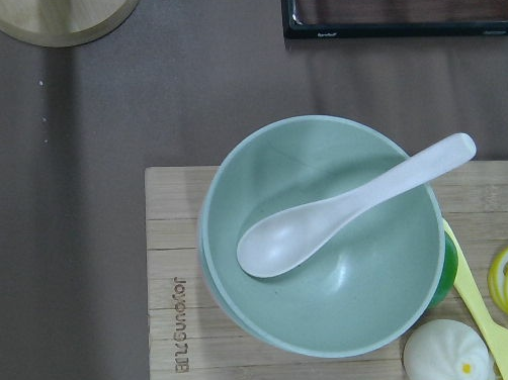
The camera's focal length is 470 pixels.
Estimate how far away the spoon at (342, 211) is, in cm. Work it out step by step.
Actual span: about 14.9 cm
Endpoints: (239, 263), (475, 145)
Apparent span = sqrt((475 - 239)^2 + (263 - 145)^2) = 264 px
Depth = focal length * actual span / apparent span = 470 * 14.9 / 264 = 26.5 cm
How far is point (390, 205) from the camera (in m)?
0.29
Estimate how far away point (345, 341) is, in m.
0.26
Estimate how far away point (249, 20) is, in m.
0.39
